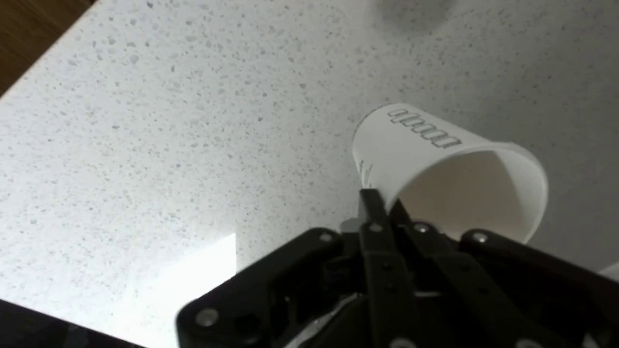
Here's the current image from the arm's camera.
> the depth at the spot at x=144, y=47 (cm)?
Approx. 22.2 cm.
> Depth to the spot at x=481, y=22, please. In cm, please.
Approx. 25.4 cm.
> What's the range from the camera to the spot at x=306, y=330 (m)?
Approx. 0.114 m.
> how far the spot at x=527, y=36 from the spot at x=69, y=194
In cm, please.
Approx. 37.3 cm.
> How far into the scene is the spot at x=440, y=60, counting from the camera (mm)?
Approx. 267 mm.
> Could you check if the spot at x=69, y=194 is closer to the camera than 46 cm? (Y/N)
Y.
